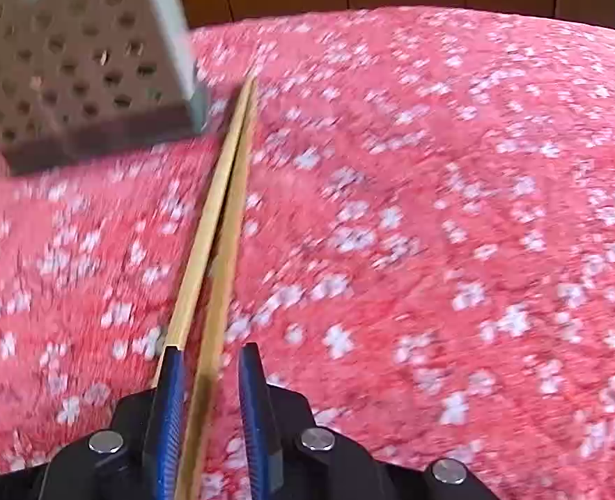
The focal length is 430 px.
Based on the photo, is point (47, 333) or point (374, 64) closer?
point (47, 333)

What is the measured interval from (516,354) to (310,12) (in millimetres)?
1382

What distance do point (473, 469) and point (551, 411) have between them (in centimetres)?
3.4

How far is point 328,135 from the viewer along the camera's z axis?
21.0 centimetres

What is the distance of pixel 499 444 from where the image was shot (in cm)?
11.8

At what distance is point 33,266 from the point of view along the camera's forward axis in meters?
0.169

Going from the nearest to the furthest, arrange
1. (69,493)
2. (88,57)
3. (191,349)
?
(69,493), (191,349), (88,57)

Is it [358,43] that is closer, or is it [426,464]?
[426,464]

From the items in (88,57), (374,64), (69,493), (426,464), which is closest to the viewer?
(69,493)

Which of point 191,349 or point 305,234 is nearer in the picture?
point 191,349

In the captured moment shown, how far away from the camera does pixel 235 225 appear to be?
0.175 metres

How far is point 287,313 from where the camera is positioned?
0.152 meters

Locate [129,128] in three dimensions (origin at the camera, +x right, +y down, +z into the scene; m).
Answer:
(-0.092, -0.065, 0.207)

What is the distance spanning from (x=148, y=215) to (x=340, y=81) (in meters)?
0.137

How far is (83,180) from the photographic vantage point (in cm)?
20.3

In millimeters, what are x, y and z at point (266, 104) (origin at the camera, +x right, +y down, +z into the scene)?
(-21, -81, 230)

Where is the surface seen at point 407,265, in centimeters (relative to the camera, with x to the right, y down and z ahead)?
(3.8, 0.6, 16.2)

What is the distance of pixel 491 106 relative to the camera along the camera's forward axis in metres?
0.221

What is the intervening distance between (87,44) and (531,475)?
0.245m

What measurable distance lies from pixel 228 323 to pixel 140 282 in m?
0.042

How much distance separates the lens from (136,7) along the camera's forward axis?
6.08 inches

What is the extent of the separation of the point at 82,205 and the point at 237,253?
0.089 metres

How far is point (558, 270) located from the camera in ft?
0.507
